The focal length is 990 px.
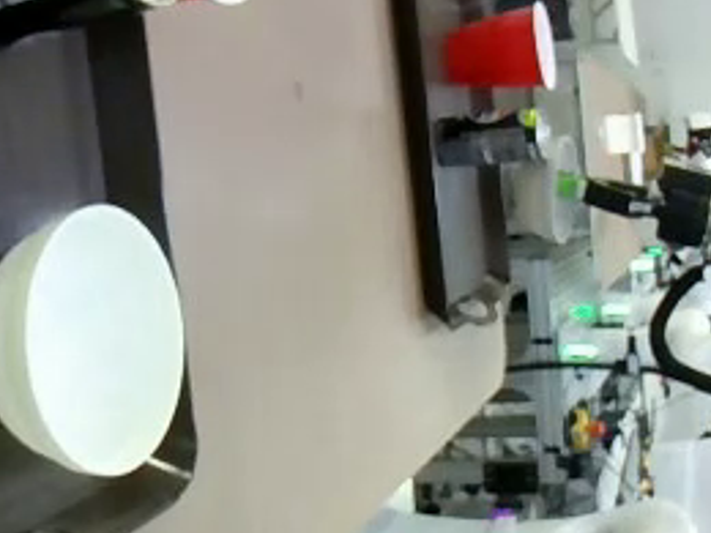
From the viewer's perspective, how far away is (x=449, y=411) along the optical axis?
3.375 feet

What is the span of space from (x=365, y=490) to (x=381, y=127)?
329 mm

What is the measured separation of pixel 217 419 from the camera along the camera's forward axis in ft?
1.980

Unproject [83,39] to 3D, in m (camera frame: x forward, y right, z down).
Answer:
(0.498, -0.140, -0.121)

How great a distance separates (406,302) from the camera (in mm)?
933

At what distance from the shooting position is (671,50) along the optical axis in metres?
4.895

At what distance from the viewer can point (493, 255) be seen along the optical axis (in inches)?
46.31

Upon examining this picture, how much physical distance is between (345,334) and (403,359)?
0.133 m

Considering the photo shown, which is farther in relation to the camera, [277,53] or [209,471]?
[277,53]

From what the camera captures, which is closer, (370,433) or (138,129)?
(138,129)

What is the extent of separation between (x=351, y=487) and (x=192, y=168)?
0.309 m

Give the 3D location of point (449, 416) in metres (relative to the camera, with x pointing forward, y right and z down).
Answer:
(1.037, 0.101, 0.157)

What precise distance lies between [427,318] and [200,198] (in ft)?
1.408

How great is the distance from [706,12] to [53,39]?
4.868 metres

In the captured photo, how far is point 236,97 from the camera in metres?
0.657

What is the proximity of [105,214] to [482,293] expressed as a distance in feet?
2.476

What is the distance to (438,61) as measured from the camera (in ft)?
3.352

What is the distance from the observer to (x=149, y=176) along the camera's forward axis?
1.622ft

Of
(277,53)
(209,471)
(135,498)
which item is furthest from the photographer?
(277,53)

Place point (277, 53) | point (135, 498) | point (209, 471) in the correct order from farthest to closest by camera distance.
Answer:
1. point (277, 53)
2. point (209, 471)
3. point (135, 498)

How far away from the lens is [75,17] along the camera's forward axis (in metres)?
0.350

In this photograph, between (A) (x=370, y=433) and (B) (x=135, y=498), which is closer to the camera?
(B) (x=135, y=498)

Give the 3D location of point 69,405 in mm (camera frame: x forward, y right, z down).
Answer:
(378, -113, 54)
